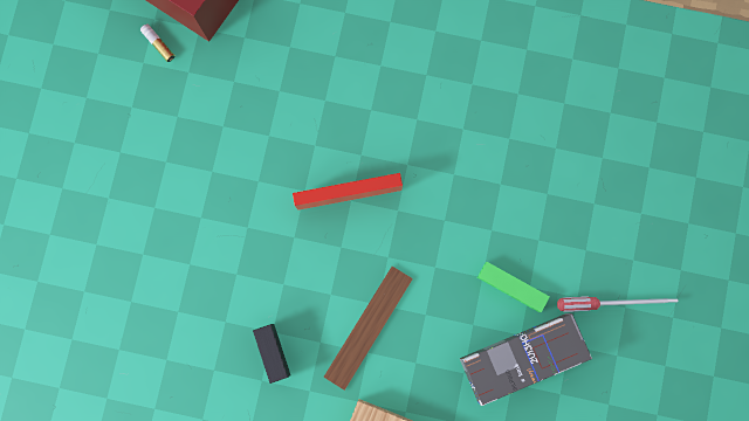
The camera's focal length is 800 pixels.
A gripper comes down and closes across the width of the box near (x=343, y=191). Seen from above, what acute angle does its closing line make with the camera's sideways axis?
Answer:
About 79 deg
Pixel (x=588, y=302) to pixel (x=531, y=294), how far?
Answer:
About 2.2 inches
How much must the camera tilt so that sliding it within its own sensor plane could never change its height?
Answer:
About 7 deg
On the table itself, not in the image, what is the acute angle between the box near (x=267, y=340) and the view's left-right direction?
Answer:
About 71 deg
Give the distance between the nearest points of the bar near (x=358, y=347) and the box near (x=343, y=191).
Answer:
About 2.9 inches
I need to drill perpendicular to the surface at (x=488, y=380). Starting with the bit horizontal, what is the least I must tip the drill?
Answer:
About 90 deg
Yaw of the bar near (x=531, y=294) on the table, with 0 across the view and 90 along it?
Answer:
About 29 deg
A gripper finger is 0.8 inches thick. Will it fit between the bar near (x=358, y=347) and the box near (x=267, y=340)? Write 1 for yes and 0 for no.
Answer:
1
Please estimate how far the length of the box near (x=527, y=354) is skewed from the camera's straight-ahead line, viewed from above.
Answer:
About 68 deg
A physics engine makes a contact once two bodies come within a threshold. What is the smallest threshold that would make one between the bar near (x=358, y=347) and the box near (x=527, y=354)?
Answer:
About 3.1 inches
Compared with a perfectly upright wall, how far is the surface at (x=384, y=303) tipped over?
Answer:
About 90 deg
